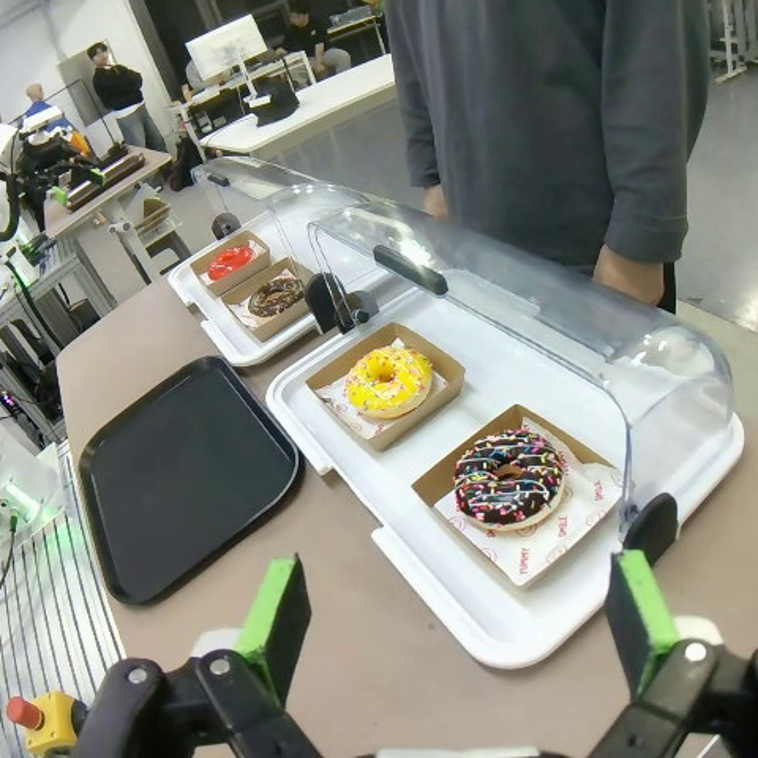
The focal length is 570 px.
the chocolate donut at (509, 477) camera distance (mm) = 456
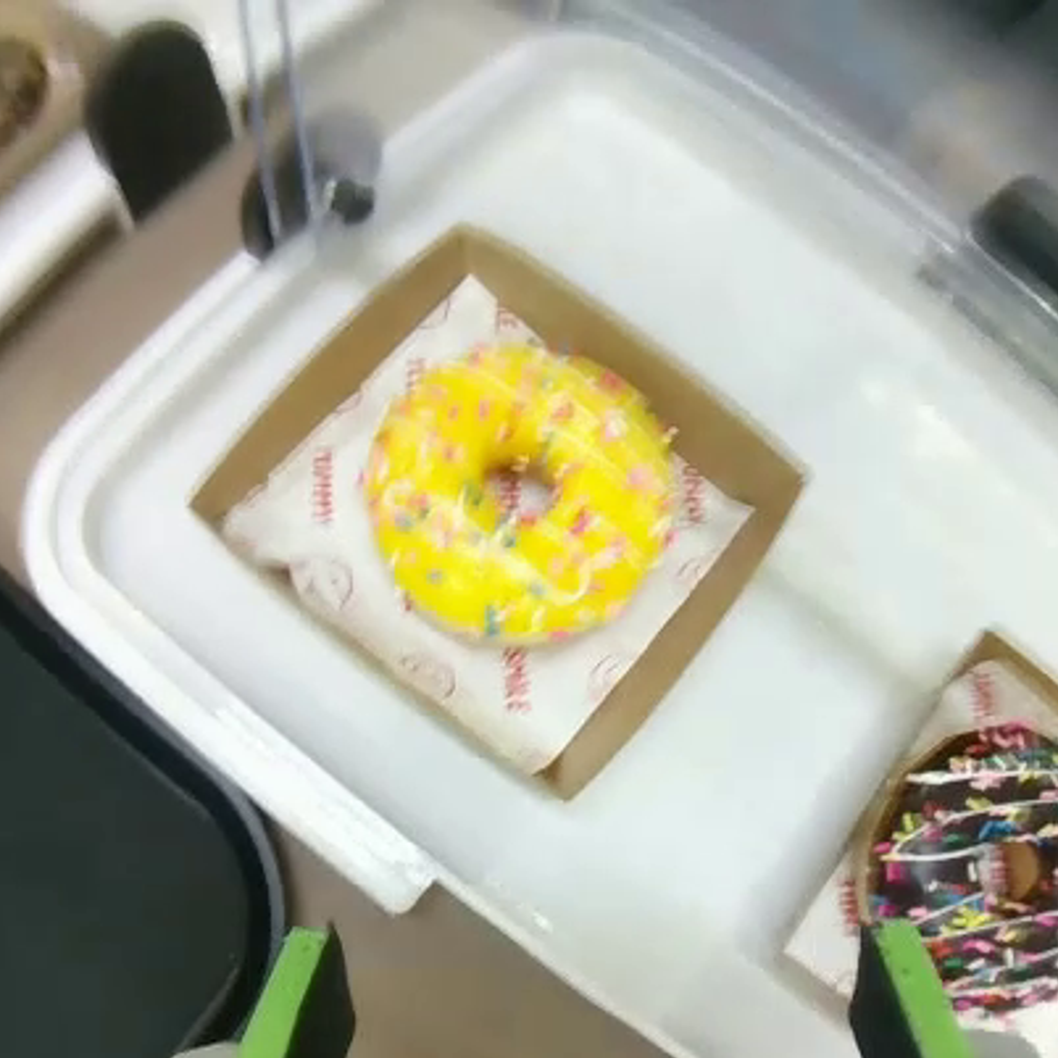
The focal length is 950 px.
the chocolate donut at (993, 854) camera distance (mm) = 260
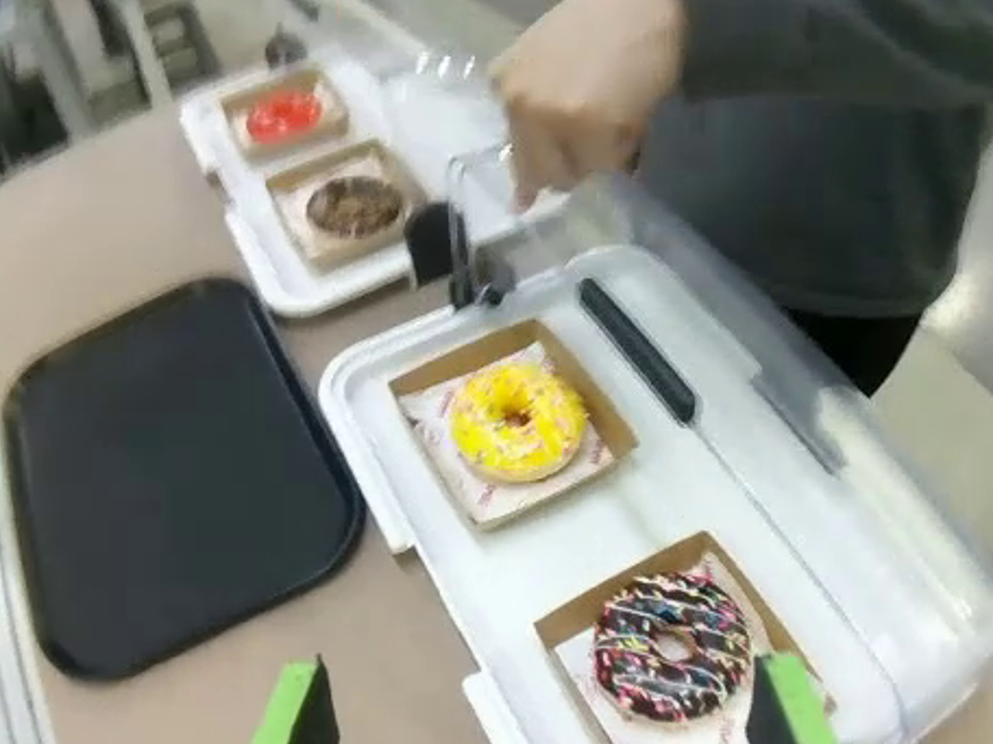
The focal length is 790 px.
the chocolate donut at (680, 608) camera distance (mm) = 442
